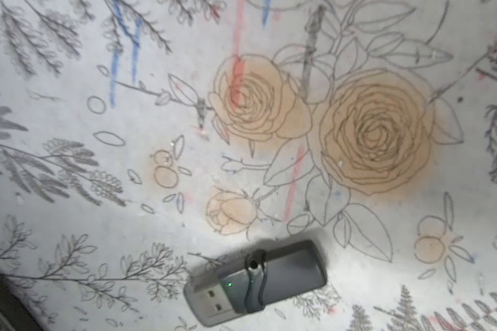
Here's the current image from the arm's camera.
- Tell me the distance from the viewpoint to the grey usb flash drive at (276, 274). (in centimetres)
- It's about 13 cm away.
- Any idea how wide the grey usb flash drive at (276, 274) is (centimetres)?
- Just about 2 cm.
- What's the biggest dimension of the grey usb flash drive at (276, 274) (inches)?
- 2 in.
